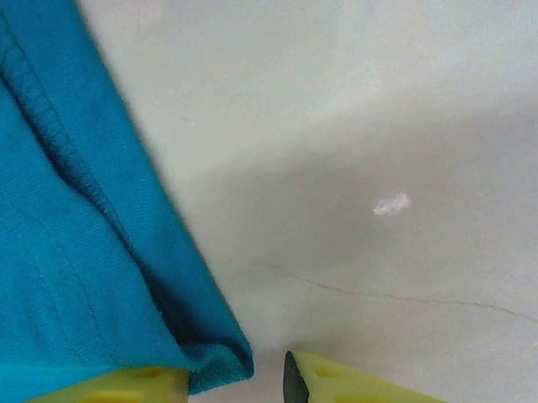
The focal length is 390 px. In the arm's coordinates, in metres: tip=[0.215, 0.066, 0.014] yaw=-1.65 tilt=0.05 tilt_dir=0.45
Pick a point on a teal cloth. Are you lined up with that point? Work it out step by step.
Teal cloth: pixel (66, 276)
Going straight down, the gripper lands at: (238, 372)
Offset right in the picture ≈ -0.036 m
Offset up in the picture ≈ 0.027 m
Picture right, in the arm's axes = (cos(yaw), sin(yaw)) = (cos(-1.65), sin(-1.65)) = (-0.079, -0.997)
Picture up, in the arm's axes = (-sin(yaw), cos(yaw)) = (0.997, -0.079)
Move = offset right * picture right + offset up * picture up = -0.036 * (-0.079, -0.997) + 0.027 * (0.997, -0.079) = (0.030, 0.034) m
New position = tip + move = (0.215, 0.066) + (0.030, 0.034) = (0.245, 0.100) m
Length of the move = sqrt(0.030^2 + 0.034^2) = 0.045 m
Lined up (within 0.02 m)? 0.045 >= 0.02, so no
